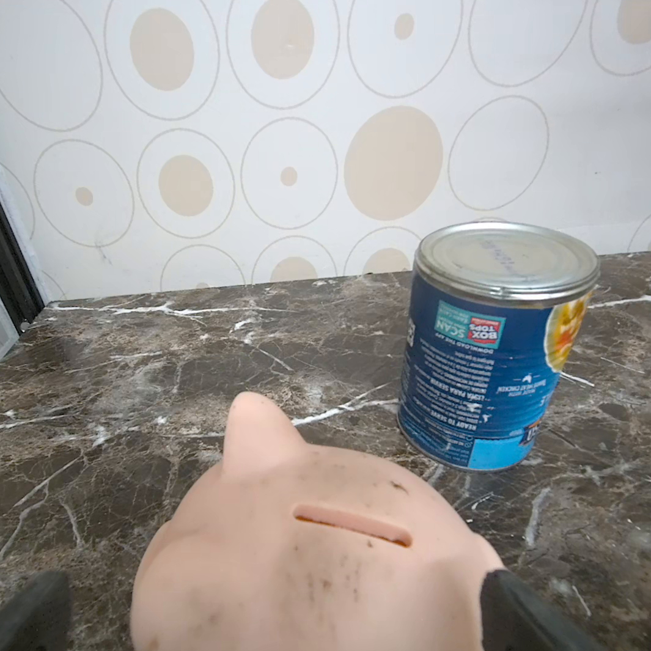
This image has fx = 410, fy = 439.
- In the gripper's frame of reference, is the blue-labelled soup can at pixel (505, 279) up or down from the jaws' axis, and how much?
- up 33 mm
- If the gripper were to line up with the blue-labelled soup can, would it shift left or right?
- right
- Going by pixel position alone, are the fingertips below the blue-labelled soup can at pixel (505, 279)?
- yes
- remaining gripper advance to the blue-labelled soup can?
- 126 mm
